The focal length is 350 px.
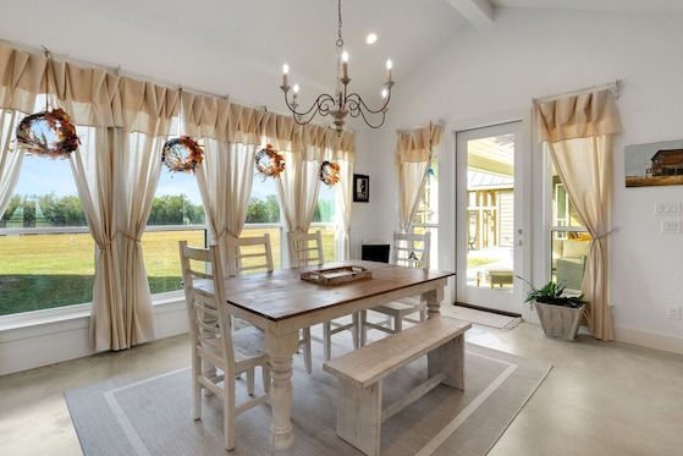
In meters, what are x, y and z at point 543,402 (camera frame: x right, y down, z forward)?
(1.28, 1.11, 2.29)

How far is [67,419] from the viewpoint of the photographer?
6.66 ft

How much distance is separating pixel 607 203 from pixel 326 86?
338 centimetres

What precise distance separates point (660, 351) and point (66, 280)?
16.8 feet

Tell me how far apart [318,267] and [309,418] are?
3.94 feet

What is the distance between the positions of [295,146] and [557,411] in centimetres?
346

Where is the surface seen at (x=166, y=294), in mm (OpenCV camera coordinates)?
(-1767, 662, 3473)

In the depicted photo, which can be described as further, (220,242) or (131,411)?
(220,242)

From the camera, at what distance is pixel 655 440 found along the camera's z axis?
75.4 inches

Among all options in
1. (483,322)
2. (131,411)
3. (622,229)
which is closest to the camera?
(131,411)

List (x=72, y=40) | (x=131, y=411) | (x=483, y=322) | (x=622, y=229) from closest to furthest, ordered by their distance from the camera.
1. (x=131, y=411)
2. (x=72, y=40)
3. (x=622, y=229)
4. (x=483, y=322)

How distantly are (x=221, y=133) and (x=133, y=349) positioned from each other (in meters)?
2.16

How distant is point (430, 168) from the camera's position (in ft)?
15.4

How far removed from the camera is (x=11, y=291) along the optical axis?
2647 millimetres

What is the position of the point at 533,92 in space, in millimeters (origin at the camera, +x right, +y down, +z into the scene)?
(2062, -1466, 3755)

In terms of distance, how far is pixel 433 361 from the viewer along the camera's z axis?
2.49 m

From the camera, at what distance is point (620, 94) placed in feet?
10.7

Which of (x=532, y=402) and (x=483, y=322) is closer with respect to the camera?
(x=532, y=402)

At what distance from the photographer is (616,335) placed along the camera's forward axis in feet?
11.0

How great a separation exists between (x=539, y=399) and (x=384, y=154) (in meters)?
3.70

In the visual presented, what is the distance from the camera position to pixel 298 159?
423cm

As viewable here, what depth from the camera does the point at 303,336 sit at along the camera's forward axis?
2.67 meters

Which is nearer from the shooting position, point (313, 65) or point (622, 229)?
point (622, 229)
